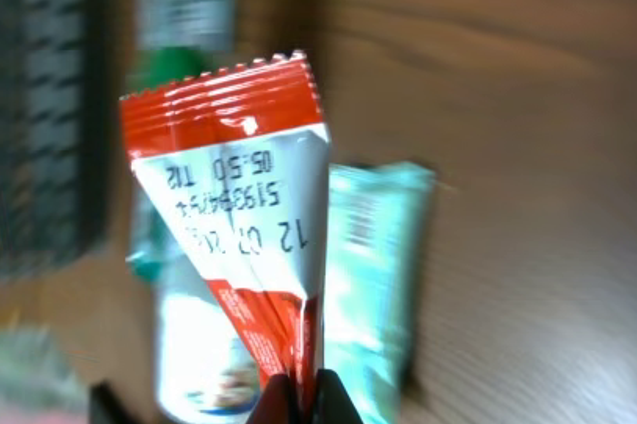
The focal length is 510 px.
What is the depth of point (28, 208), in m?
0.526
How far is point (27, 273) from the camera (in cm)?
54.3
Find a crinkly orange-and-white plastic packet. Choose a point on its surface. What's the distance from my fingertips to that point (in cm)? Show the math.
Where the fingertips would meet: pixel (295, 415), depth: about 9.5 cm
Crinkly orange-and-white plastic packet: pixel (226, 135), depth: about 8.3 cm
Forward = object depth - fingertip depth = 8.3 - 9.5 = -1.2 cm
Right of the fingertips: about -1.1 cm
Down from the fingertips: about -5.0 cm
Distance = sqrt(forward^2 + right^2 + down^2) = sqrt((-1.2)^2 + (-1.1)^2 + (-5.0)^2) = 5.3 cm
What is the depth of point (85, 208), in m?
0.568
